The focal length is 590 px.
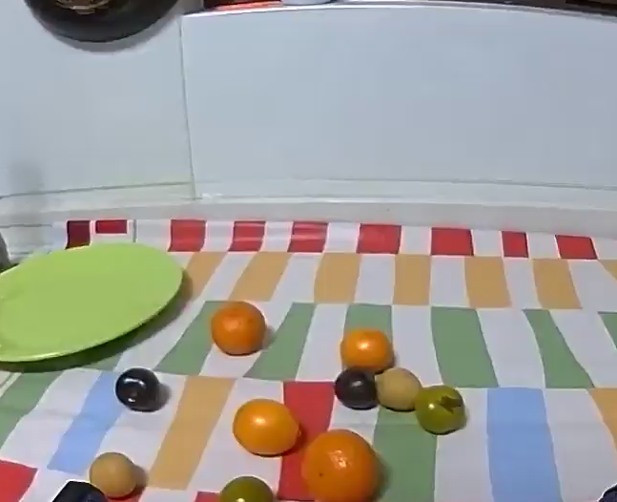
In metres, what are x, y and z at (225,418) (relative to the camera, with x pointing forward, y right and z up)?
(0.360, -0.054, -0.105)

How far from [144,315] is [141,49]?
0.997 feet

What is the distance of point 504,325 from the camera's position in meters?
0.448

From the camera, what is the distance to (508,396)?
363 millimetres

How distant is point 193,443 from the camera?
1.109 feet

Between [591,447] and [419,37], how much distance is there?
1.364 feet

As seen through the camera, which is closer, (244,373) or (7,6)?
(244,373)

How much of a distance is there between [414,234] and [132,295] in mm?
289

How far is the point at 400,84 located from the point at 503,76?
0.105 m

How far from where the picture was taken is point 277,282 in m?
0.538

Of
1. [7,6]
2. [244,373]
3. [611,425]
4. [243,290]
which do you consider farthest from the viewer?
[7,6]

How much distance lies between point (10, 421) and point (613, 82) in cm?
62.5

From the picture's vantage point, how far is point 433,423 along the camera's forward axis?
32.9 centimetres

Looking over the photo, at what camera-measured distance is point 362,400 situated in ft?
1.164

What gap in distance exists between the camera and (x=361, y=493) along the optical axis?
0.272 meters

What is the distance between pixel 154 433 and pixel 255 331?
111 millimetres

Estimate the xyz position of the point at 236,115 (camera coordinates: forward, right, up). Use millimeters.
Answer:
(609, -76, 143)

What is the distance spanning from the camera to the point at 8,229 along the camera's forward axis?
678 mm

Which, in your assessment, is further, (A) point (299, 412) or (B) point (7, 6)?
(B) point (7, 6)

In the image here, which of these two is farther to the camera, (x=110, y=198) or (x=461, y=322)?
(x=110, y=198)

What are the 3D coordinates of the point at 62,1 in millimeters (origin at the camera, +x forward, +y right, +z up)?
(538, -258, 264)

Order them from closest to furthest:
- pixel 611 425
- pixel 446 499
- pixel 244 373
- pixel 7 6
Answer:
pixel 446 499
pixel 611 425
pixel 244 373
pixel 7 6

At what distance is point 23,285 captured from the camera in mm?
538
